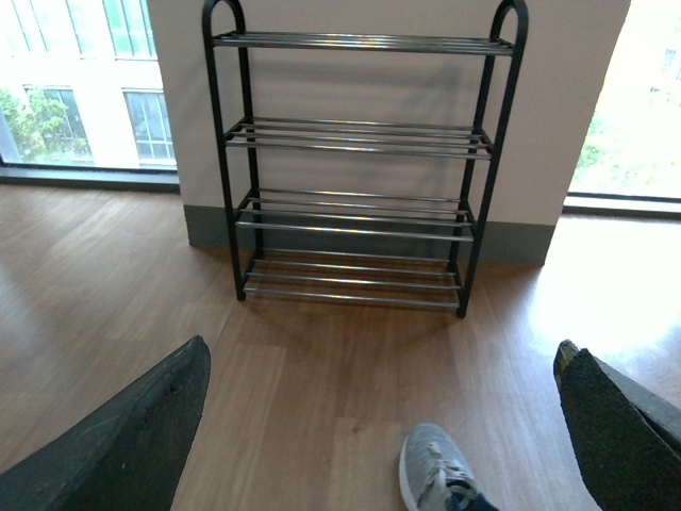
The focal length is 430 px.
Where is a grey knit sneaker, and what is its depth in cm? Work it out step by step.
Position in the image: (436, 476)
Opposite edges: (399, 467), (468, 467)
Apparent size = 468 − 399 = 69 px
Actual size ≈ 9.0 cm
Depth = focal length × actual size / apparent size = 430 × 9.0 / 69 = 56.1 cm
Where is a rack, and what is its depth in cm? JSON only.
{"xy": [360, 277], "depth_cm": 103.6}
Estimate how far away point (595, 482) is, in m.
0.084
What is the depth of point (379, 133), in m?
0.909
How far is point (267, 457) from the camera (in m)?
0.635
